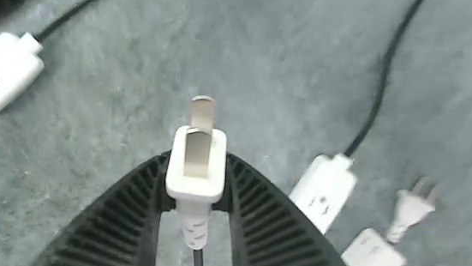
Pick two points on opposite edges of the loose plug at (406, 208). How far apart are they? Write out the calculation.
Real span ≈ 4.5 cm
Edge pixels: (390, 223), (435, 184)
Span in pixels = √((435 - 390)² + (223 - 184)²) = 60 px
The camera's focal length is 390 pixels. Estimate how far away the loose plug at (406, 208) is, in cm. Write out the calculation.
Depth = focal length × real span / span in pixels = 390 × 4.5 / 60 = 29.2 cm
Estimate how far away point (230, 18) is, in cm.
26.3
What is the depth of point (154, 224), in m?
0.101
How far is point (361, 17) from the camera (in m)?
0.273
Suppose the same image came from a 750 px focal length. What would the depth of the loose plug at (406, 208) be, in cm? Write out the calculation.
Depth = focal length × real span / span in pixels = 750 × 4.5 / 60 = 56.2 cm
